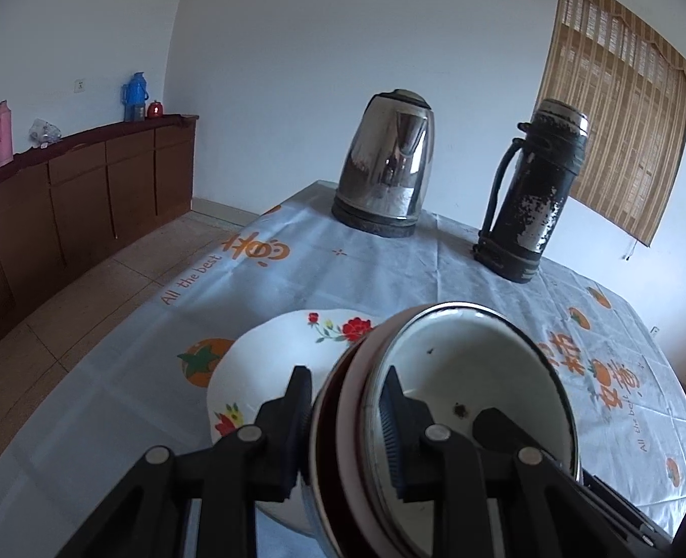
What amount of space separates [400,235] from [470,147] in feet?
4.44

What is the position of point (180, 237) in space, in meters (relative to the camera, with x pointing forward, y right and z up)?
(1.948, -1.138, 0.303)

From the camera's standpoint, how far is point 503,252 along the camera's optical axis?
1.595 ft

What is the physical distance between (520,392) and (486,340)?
32 millimetres

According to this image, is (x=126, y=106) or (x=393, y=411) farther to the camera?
(x=126, y=106)

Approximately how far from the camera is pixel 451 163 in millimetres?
1604

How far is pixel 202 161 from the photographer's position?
2074 millimetres

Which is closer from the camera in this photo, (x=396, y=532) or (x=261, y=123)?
(x=396, y=532)

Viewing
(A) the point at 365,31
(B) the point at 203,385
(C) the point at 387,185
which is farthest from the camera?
(A) the point at 365,31

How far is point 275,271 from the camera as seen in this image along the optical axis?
1.183 feet

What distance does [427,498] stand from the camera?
62 millimetres

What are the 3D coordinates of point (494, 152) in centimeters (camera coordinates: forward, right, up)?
(149.3, 84.8, 72.4)

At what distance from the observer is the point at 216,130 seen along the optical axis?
6.295 ft

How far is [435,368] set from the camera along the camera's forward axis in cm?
13.8

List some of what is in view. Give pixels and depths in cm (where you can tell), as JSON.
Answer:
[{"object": "worn black thermos", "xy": [535, 194], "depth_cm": 42.1}, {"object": "brown sideboard", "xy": [50, 204]}, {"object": "steel kettle", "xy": [386, 163], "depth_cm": 47.2}]

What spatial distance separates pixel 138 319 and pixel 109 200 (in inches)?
69.85

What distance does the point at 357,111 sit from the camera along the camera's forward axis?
1619 millimetres

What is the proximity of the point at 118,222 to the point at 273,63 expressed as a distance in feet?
4.59
